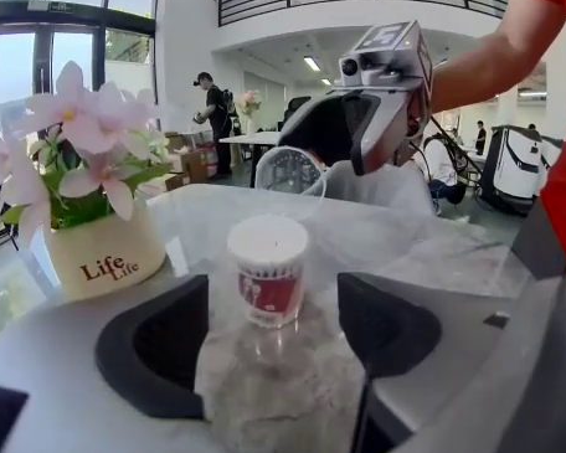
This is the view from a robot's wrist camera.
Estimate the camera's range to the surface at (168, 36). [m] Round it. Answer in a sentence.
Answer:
It's 1.5 m away.
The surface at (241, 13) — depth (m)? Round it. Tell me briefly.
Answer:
About 1.8 m from the camera.
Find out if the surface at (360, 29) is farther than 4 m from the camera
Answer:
no
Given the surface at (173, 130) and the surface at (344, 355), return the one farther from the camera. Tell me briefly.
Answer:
The surface at (173, 130).
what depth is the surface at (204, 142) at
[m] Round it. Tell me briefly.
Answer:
Looks like 2.5 m.
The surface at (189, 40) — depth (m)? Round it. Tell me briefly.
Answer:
Depth: 1.7 m.
